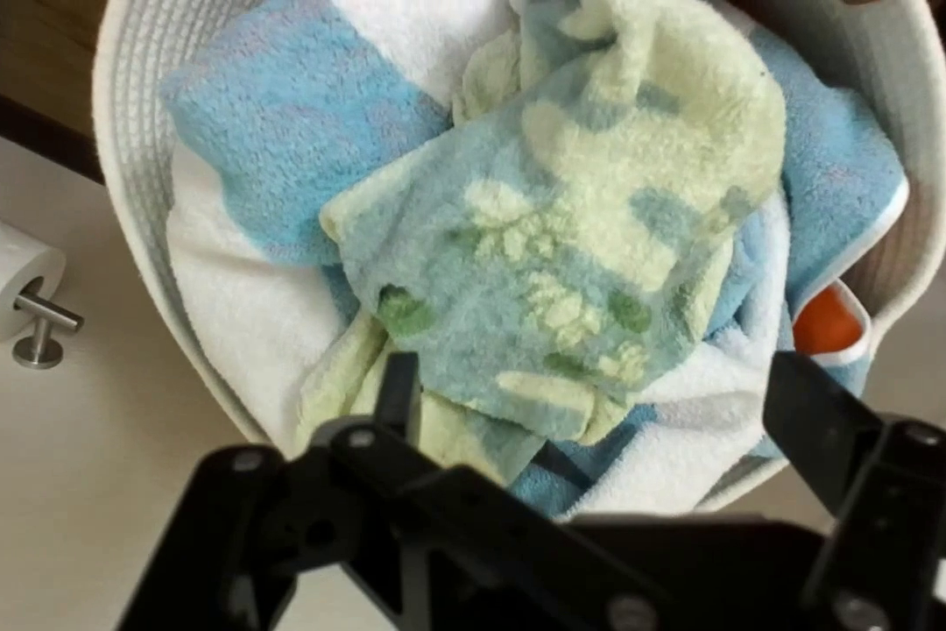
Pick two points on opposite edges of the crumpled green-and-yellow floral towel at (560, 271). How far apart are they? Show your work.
Physical size ≈ 13.7 cm
Opposite edges: (427, 143), (665, 372)
Size in the image = √((665 - 427)² + (372 - 143)²) = 330 px
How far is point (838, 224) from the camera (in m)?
0.320
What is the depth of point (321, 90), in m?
0.241
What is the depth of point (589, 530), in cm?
9.5
